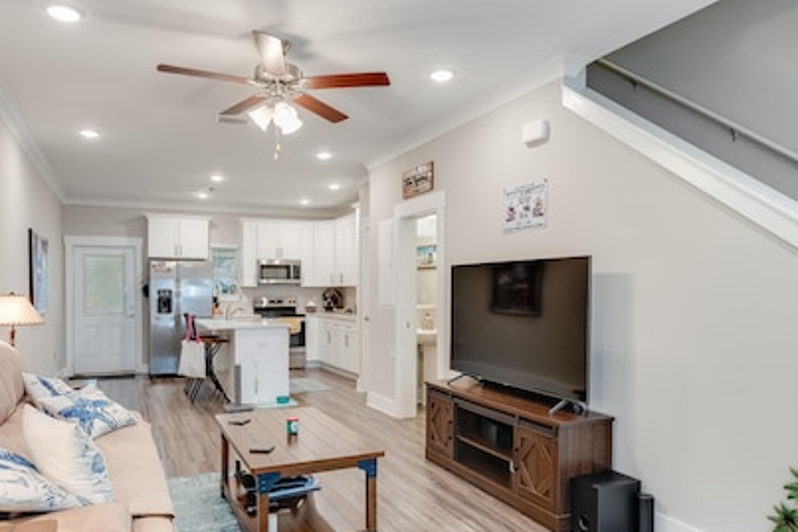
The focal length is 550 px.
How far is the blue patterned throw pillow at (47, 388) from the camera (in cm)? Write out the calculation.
Endpoints: (22, 381), (73, 390)
True size ≈ 31.0 cm
Size in pixels = sqrt((73 - 22)^2 + (390 - 381)^2) = 52 px
Distance = focal length * true size / size in pixels = 550 * 31.0 / 52 = 327.9 cm
